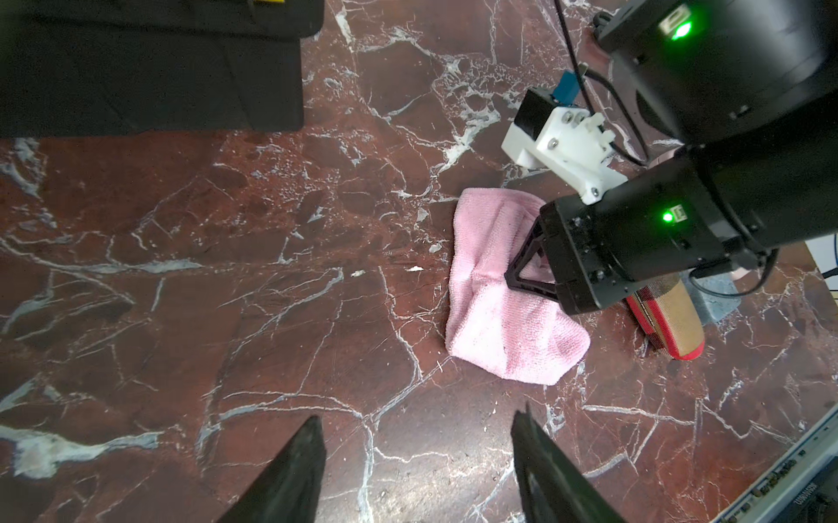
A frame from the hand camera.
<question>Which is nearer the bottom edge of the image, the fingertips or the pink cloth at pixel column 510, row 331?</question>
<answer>The fingertips are nearer the bottom of the image than the pink cloth at pixel column 510, row 331.</answer>
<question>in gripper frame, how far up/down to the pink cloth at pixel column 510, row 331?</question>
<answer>It's 8.5 centimetres down in the gripper's frame.</answer>
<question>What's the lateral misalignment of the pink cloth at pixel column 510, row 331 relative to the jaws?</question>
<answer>8.3 centimetres to the right, roughly.</answer>
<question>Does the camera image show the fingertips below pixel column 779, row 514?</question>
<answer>No.</answer>
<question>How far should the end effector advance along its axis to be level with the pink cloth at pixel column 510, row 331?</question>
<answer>Roughly 14.6 centimetres.</answer>
